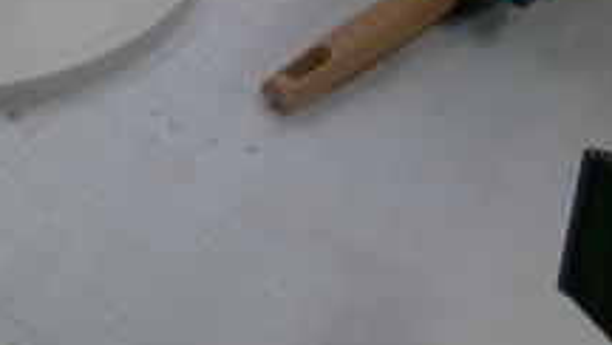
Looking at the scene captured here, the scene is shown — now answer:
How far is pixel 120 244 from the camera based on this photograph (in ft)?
0.64

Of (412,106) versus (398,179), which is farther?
(412,106)

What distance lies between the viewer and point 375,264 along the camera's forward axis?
0.21m

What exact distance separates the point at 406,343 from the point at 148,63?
0.14m

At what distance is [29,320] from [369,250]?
4.36 inches

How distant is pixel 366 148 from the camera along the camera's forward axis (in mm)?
240

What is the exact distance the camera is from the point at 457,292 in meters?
0.21

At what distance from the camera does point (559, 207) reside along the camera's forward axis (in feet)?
0.79

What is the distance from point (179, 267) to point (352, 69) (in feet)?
0.36

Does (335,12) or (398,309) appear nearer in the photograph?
(398,309)

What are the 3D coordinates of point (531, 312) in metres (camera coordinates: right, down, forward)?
(0.070, 0.044, 0.211)

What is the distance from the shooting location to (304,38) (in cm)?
27.2

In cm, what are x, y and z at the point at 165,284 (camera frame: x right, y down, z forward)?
(-4.4, 3.5, 19.0)

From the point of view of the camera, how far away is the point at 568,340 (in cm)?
20.8

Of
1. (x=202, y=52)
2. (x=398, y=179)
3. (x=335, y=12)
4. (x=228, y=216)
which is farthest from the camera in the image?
(x=335, y=12)

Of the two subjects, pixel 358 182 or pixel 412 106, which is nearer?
pixel 358 182

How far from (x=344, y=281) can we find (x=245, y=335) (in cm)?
3.8

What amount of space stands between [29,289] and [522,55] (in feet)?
0.76

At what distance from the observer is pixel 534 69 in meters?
0.29

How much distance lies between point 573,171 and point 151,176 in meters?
0.16

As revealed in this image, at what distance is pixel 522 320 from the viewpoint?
0.21 m

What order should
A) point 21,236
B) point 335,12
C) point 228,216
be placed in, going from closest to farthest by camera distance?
point 21,236
point 228,216
point 335,12

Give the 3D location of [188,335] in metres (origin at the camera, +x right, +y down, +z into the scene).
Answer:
(-0.035, 0.048, 0.182)
